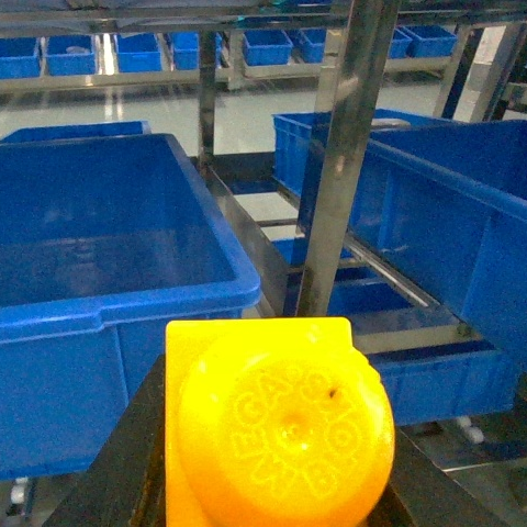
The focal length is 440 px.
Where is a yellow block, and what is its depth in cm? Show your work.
Position in the image: (278, 429)
Opposite edges: (166, 422), (393, 422)
Size in the image = 393 - 166 = 227 px
True size ≈ 3.5 cm
Distance from the camera = focal length · true size / size in the image = 440 · 3.5 / 227 = 6.8 cm
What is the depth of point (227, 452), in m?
0.061
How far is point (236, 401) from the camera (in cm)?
6.3
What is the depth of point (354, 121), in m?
0.376
